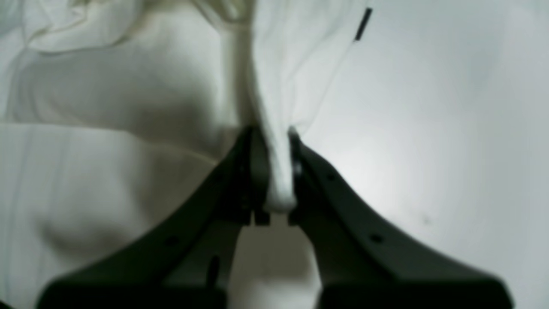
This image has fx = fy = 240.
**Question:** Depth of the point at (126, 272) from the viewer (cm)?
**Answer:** About 4.8 centimeters

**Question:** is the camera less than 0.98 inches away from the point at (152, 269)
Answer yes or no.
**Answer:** No

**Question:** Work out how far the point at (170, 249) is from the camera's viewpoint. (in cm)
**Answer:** About 5.4 centimeters

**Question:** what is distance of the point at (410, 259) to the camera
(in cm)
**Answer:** About 5.1 centimeters

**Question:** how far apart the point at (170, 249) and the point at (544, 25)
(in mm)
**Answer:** About 271 millimeters

